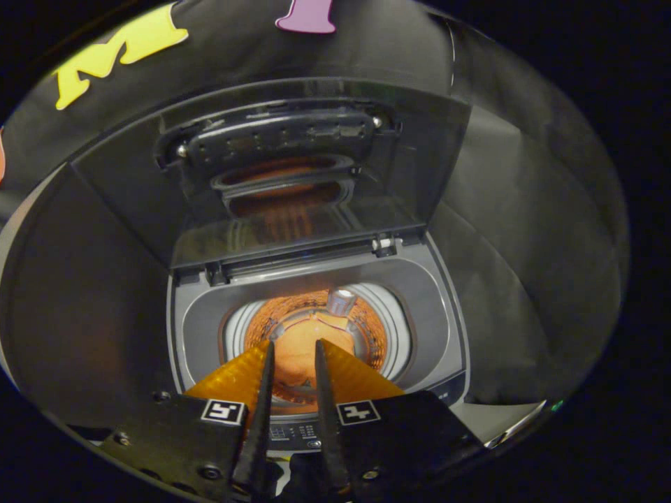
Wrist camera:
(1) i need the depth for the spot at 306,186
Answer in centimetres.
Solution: Maybe 19.1cm.
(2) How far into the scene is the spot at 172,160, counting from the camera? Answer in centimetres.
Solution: Somewhere near 12.3cm.
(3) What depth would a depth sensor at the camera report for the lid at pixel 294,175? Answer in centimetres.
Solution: Estimated at 17.3cm.
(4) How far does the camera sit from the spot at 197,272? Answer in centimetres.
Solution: It's roughly 25.7cm from the lens.
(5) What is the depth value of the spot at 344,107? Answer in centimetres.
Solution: It's about 13.3cm away.
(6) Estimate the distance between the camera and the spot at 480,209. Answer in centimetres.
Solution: Looks like 48.5cm.
